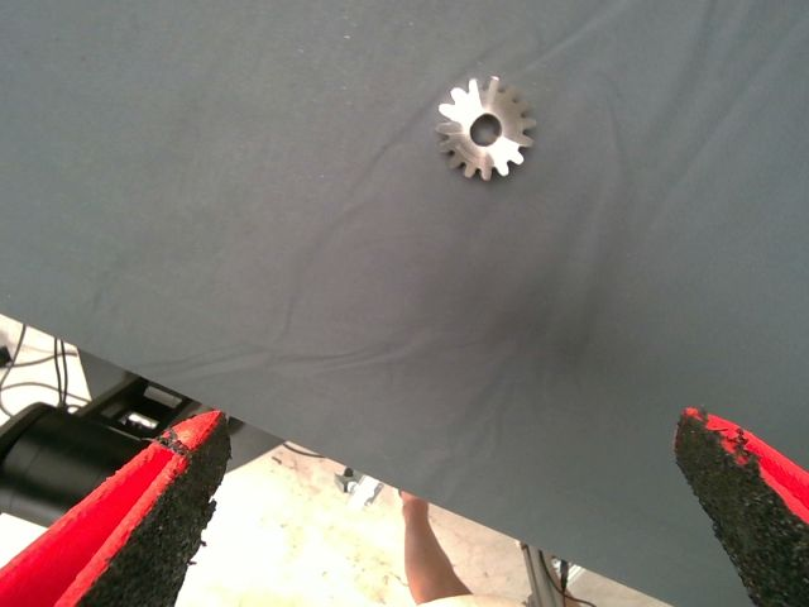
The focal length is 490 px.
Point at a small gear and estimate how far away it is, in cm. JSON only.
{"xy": [484, 135], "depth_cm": 27.8}
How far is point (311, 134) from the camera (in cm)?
28.2
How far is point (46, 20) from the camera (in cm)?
26.1
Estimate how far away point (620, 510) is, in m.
0.388
